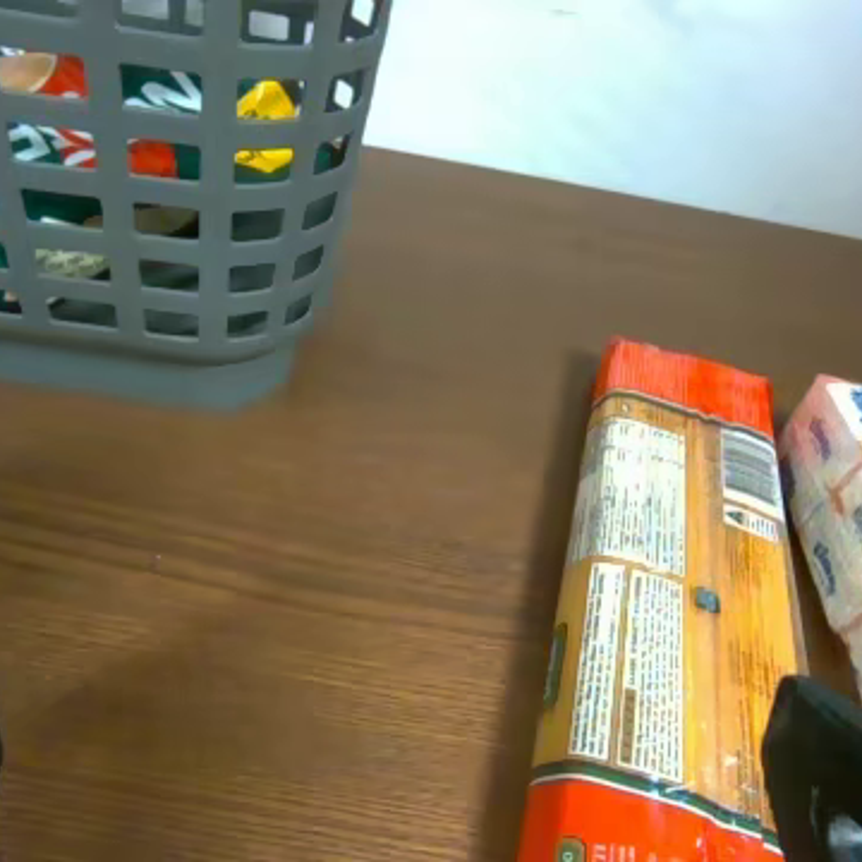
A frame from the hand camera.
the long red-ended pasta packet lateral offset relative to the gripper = 9.3 cm to the right
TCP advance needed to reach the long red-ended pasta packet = 12.6 cm
